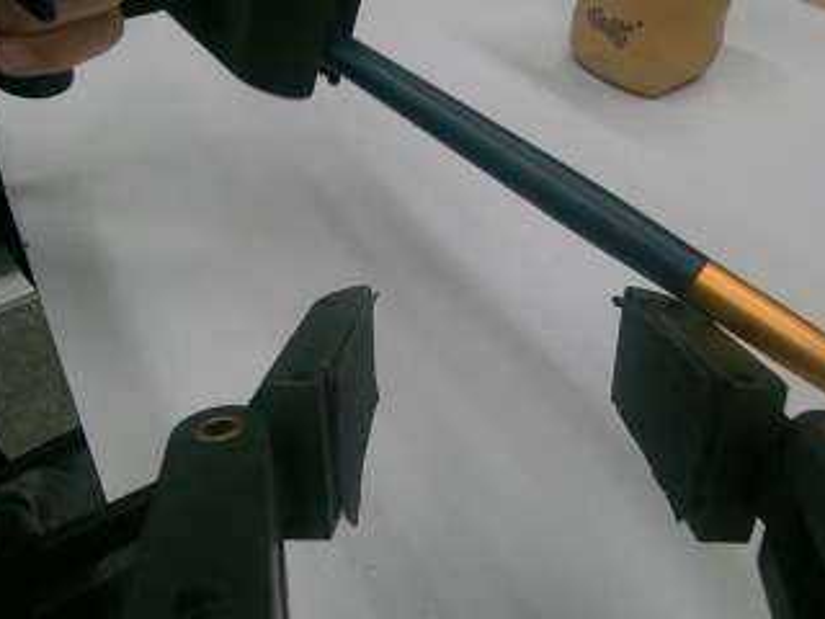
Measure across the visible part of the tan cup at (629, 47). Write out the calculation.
Actual size ≈ 7.8 cm
Endpoints: (573, 47), (718, 47)
Size in pixels = 718 − 573 = 145 px
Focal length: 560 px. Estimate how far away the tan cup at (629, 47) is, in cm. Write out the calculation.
Distance = focal length × actual size ÷ size in pixels = 560 × 7.8 ÷ 145 = 30.1 cm
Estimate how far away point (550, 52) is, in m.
0.350
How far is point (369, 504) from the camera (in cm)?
17.2
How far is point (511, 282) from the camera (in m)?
0.228
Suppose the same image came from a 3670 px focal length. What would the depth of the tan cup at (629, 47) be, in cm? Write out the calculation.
Distance = focal length × actual size ÷ size in pixels = 3670 × 7.8 ÷ 145 = 197.4 cm
